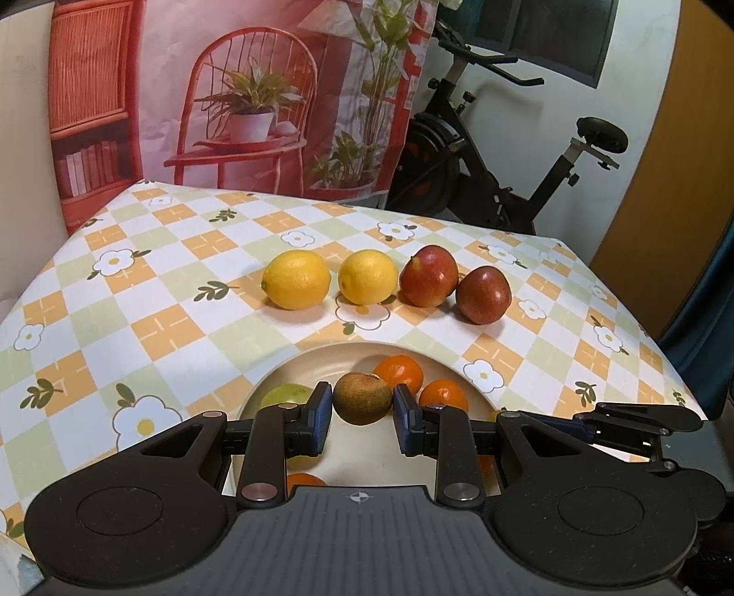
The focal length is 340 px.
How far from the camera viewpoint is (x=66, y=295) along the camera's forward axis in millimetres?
269

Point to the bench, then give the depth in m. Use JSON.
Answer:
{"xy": [137, 284], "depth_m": 0.307}

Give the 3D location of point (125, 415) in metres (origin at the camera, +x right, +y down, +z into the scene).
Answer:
(-0.173, 0.078, 0.203)

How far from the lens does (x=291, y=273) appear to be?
29.8 centimetres

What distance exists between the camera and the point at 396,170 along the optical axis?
144.9 cm

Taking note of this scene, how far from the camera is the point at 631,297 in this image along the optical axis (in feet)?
2.434

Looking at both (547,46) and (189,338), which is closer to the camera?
(189,338)

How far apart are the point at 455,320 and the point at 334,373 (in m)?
0.163

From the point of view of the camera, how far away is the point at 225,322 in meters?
0.298

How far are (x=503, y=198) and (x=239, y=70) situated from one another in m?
0.901

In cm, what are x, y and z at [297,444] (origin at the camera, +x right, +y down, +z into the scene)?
(-2.0, 4.3, 10.2)

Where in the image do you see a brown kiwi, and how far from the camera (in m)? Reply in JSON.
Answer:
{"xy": [361, 397], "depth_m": 0.143}

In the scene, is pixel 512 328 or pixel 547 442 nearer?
pixel 547 442

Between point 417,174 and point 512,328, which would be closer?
point 512,328

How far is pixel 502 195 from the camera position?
1045mm

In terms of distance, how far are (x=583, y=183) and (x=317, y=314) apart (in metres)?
1.400

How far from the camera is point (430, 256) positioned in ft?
1.135

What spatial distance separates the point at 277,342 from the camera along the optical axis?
29.3 cm

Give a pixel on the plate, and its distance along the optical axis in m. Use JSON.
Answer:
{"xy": [321, 362], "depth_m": 0.261}

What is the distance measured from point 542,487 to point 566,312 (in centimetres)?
45.5
